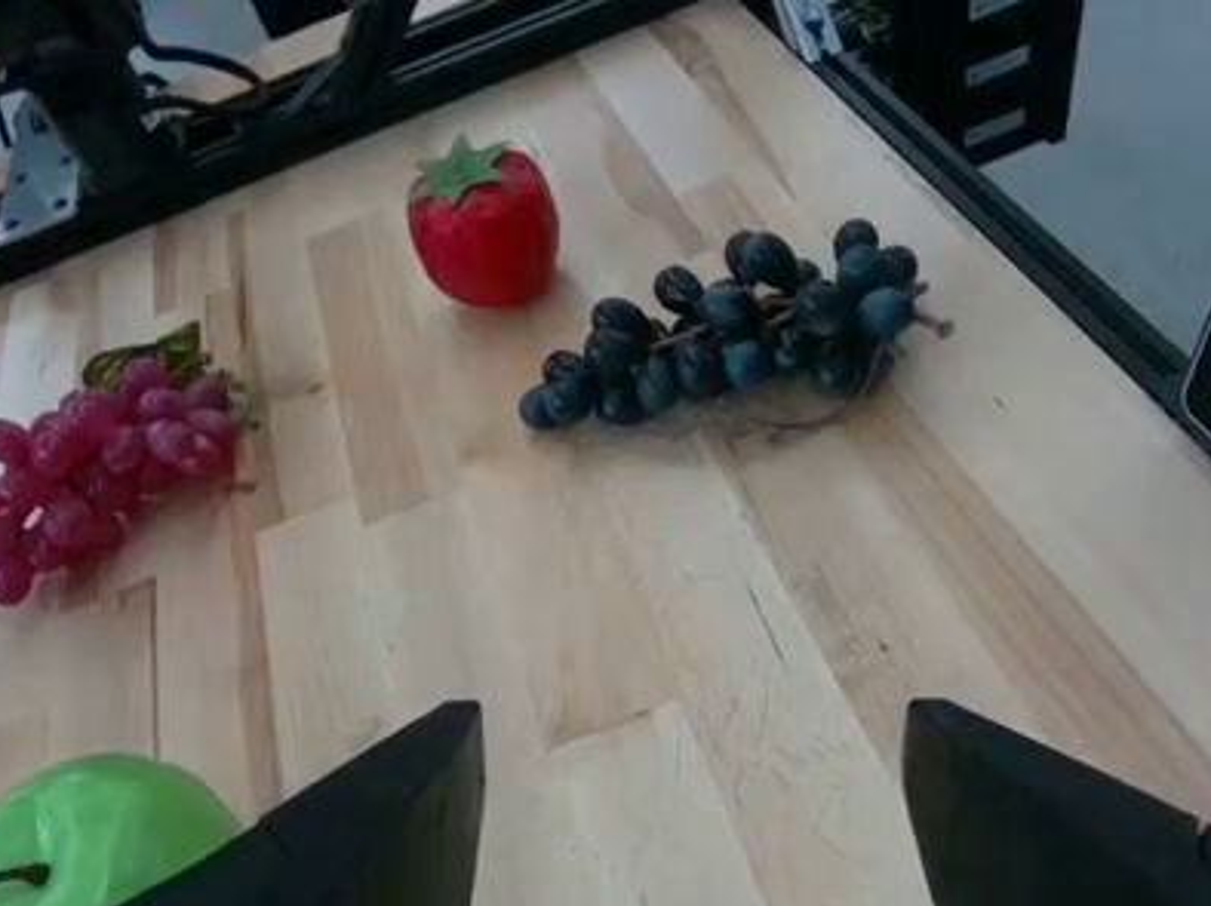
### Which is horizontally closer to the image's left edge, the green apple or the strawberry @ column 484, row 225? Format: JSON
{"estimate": "the green apple"}

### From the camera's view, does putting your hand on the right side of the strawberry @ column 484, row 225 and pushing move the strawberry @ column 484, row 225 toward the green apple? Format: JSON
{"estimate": "yes"}

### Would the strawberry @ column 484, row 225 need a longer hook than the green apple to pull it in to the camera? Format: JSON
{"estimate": "yes"}

